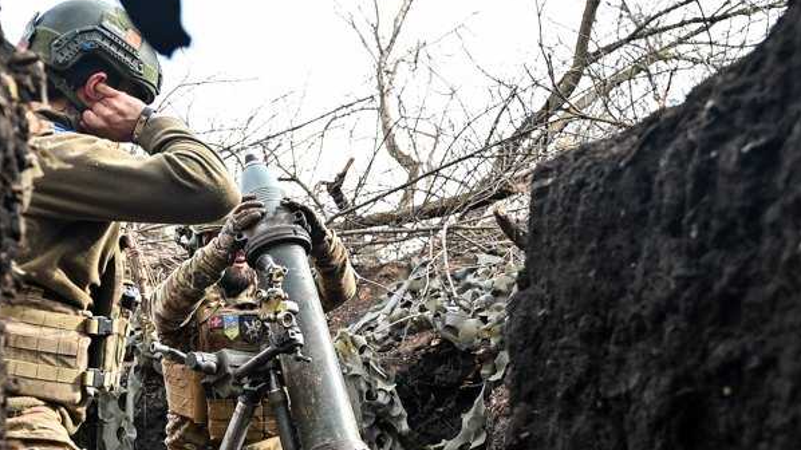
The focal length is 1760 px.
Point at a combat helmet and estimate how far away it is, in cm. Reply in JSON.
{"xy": [93, 48], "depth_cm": 363.1}
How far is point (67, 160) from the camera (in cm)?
335.9
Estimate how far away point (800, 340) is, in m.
2.218
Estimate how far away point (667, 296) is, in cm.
244.6
